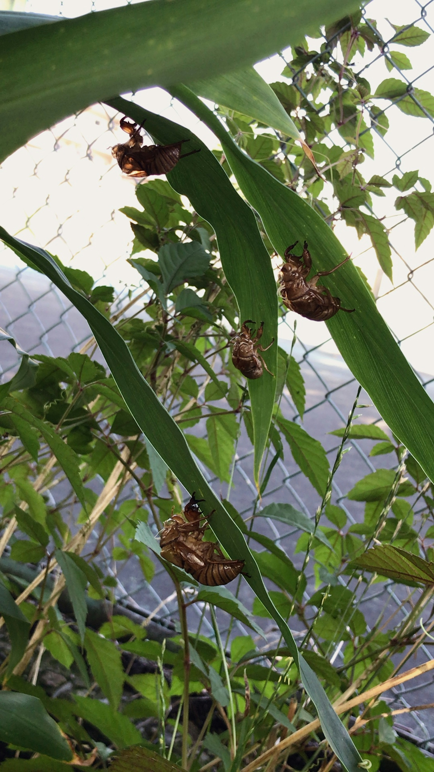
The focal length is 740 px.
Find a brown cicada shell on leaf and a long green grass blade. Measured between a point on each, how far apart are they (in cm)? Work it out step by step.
Brown cicada shell on leaf: pixel (196, 549), depth ≈ 24.5 cm
Long green grass blade: pixel (231, 248), depth ≈ 22.9 cm
Gap in the image plane ≈ 9.8 cm
Depth gap = 24.5 − 22.9 = 1.6 cm
Distance = √(gap in the image plane² + depth gap²) = √(9.8² + 1.6²) = 9.9 cm
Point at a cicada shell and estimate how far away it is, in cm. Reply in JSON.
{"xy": [146, 153], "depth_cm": 28.3}
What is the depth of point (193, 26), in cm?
13.2
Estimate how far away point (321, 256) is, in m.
0.215
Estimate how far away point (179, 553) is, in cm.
24.4
